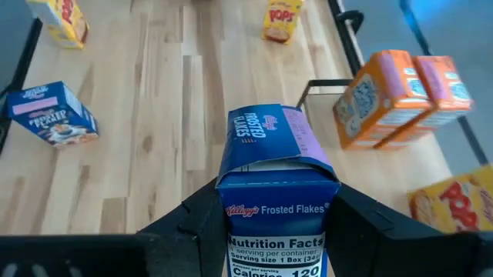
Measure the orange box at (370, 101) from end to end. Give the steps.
Real size: about 12.1 cm
Edges: (337, 125), (415, 71)
Size in pixels = sqrt((415 - 337)^2 + (125 - 71)^2) = 95 px
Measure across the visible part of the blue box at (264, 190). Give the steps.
Real size: about 3.9 cm
Edges: (219, 190), (337, 190)
Size in pixels = 337 - 219 = 118 px
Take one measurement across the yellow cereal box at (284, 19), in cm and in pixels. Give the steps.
Real size: about 7.5 cm
Edges: (265, 14), (296, 23)
Size in pixels = sqrt((296 - 265)^2 + (23 - 14)^2) = 32 px
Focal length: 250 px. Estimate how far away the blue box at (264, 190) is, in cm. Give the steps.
Depth = focal length * real size / size in pixels = 250 * 3.9 / 118 = 8.3 cm
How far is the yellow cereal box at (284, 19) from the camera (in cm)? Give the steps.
Depth = focal length * real size / size in pixels = 250 * 7.5 / 32 = 58.6 cm
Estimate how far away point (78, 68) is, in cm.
53.4
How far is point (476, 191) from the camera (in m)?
0.244
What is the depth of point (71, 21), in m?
0.513
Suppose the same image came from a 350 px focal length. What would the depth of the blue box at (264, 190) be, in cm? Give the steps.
Depth = focal length * real size / size in pixels = 350 * 3.9 / 118 = 11.6 cm
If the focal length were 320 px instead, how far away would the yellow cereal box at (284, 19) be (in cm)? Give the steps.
Depth = focal length * real size / size in pixels = 320 * 7.5 / 32 = 75.0 cm
